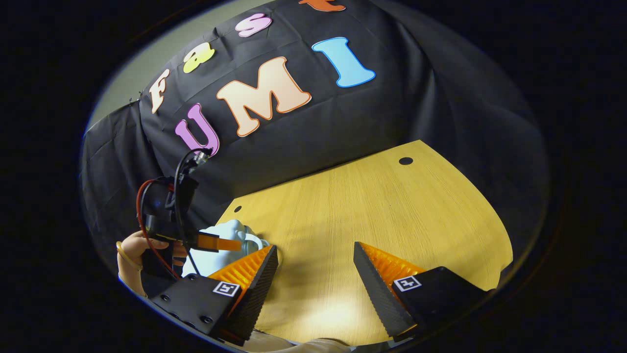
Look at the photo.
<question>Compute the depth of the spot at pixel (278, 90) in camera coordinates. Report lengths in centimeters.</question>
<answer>54.4 cm</answer>
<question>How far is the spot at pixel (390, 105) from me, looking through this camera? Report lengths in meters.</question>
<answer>0.546 m</answer>
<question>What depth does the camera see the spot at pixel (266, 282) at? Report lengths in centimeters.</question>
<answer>10.0 cm</answer>
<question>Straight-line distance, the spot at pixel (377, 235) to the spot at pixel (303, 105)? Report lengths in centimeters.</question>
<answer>58.3 cm</answer>
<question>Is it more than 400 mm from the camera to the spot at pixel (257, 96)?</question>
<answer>yes</answer>
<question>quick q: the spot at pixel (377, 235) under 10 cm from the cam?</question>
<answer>no</answer>
